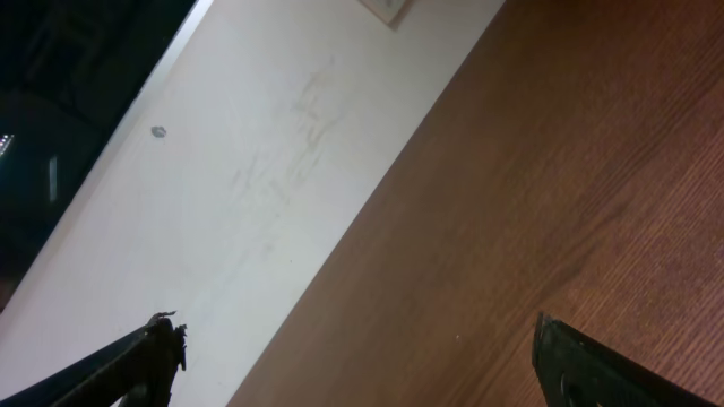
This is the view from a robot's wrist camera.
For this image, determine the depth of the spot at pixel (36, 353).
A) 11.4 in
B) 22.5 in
B)
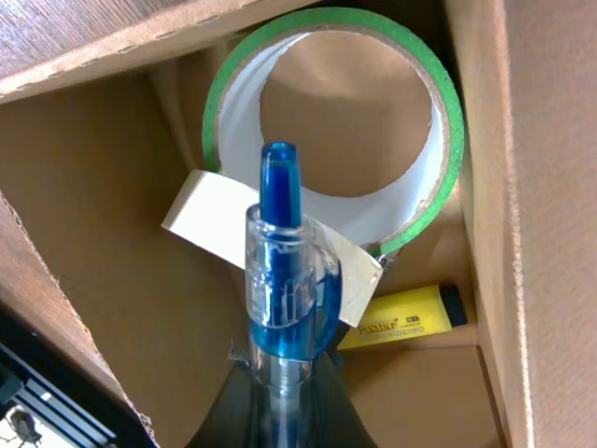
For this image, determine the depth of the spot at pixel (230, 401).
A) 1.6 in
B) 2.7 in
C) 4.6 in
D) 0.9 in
B)
